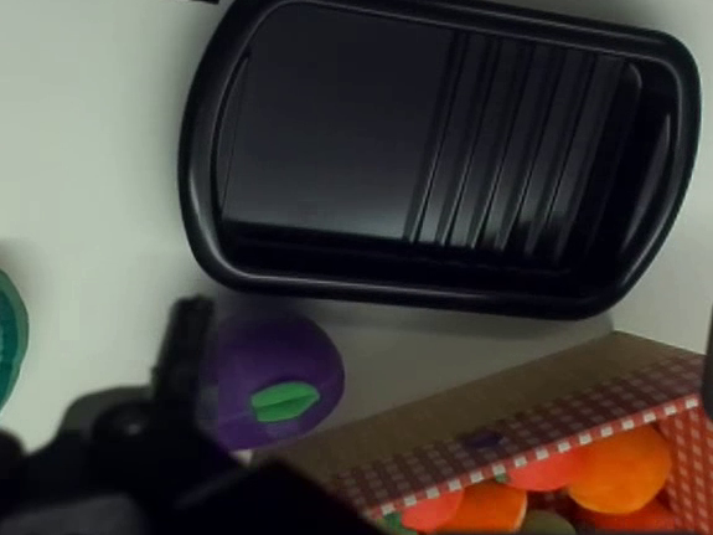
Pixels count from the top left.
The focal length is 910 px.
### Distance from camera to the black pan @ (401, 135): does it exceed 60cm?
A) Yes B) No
B

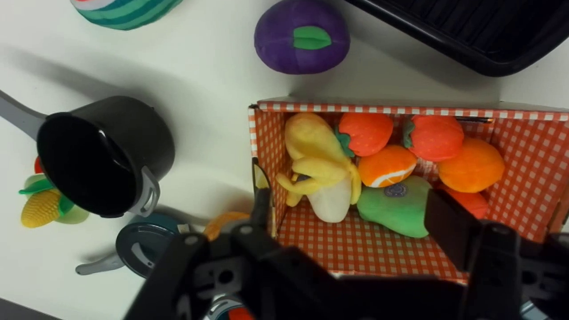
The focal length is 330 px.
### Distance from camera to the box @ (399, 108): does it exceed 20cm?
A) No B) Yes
B

